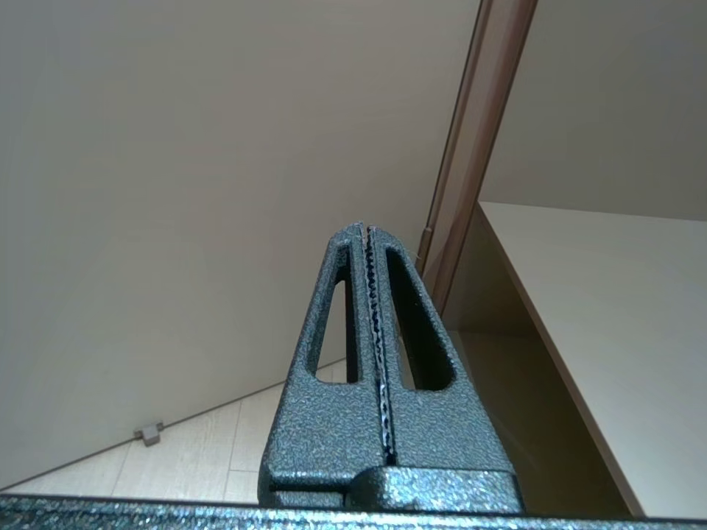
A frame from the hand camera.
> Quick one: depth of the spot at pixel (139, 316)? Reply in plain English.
The range from the camera to the spot at pixel (139, 316) is 0.719 metres.
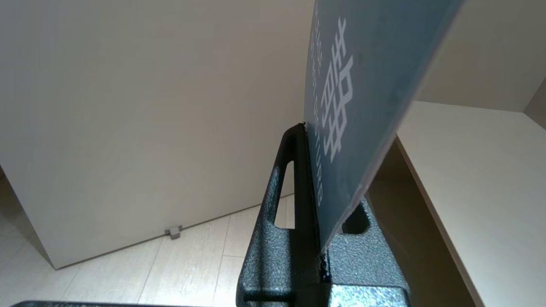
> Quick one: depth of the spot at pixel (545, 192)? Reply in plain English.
The range from the camera to the spot at pixel (545, 192) is 0.635 metres.
